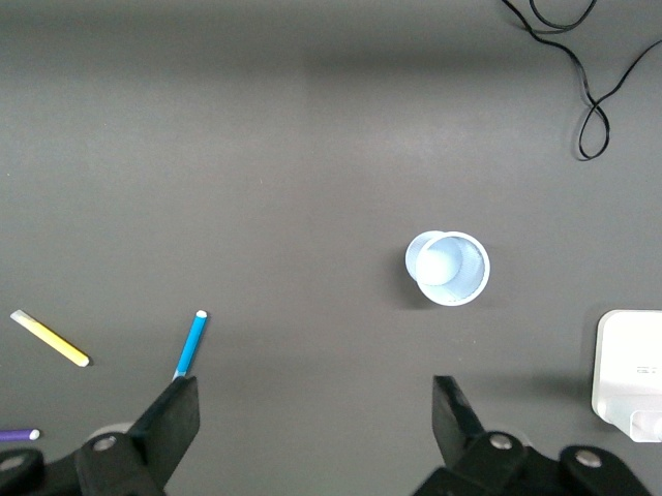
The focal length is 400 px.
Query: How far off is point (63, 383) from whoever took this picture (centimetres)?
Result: I'd say 62 centimetres.
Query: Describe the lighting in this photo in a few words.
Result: Dim and slightly uneven, with soft shadows.
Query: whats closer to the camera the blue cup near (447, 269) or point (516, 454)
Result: The nearer one is point (516, 454).
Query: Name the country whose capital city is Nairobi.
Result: Nairobi is the capital of Kenya.
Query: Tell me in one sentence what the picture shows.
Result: A grey surface holds a pale cup, yellow, blue and purple marker-like sticks, a white plastic object and a black cable, with dark gripper fingers at the bottom edge.
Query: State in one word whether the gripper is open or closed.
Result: Open
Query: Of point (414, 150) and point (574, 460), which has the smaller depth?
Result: Should be point (574, 460).
